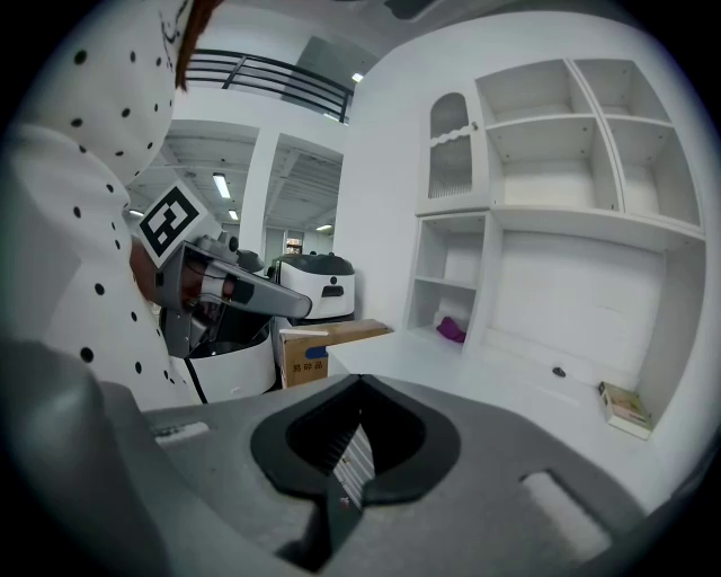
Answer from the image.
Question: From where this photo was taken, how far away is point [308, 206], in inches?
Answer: around 163.5 in

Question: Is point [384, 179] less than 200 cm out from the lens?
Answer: yep

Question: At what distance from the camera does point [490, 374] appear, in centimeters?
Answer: around 41.7 cm

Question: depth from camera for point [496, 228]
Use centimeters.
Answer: around 48.6 cm

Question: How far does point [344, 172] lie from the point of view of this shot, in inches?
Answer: around 67.3 in

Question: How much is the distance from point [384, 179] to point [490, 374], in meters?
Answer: around 1.331 m

